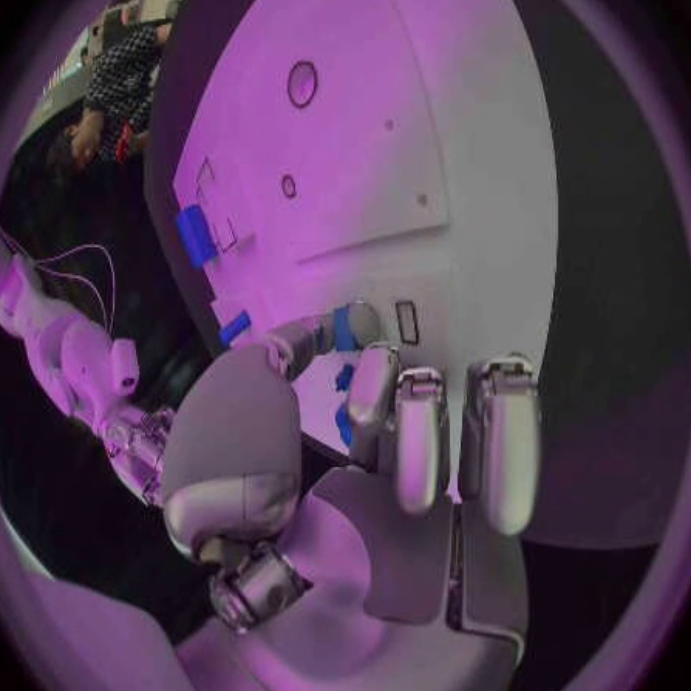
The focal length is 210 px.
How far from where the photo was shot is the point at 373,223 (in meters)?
0.102

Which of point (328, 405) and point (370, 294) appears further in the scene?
point (328, 405)

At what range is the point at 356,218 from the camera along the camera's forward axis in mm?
106

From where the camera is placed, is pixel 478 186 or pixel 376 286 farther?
pixel 376 286

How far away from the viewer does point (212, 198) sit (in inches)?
6.04

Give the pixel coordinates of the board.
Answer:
(418, 119)

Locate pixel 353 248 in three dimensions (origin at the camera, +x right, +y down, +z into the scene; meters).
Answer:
(0.005, -0.047, 0.120)

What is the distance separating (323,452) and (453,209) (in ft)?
1.180

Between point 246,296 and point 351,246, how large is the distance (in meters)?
0.157

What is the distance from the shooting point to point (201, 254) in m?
0.209

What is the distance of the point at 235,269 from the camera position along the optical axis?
0.710 ft

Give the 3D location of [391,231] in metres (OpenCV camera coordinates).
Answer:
(0.023, -0.046, 0.098)

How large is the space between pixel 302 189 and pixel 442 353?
0.384ft

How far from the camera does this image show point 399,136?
2.93 inches

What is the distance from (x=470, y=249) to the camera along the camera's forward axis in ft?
0.273

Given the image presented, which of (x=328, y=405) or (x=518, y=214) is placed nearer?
(x=518, y=214)

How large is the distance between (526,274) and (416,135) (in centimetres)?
7.0

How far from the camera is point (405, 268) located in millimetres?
106
